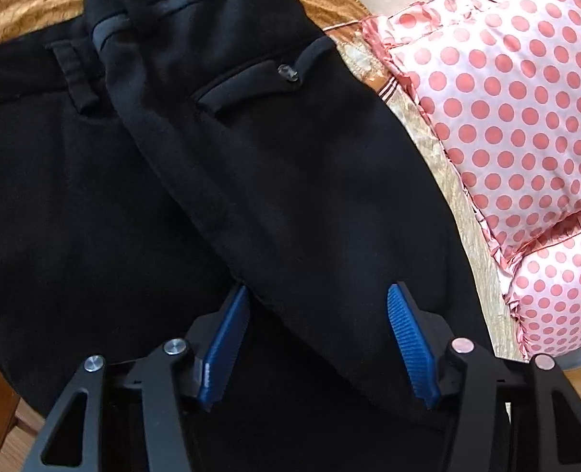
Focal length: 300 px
black pants visible?
Answer:
Yes
For this image, determine the depth of the spot at (x=129, y=4).
Answer:
9.1 cm
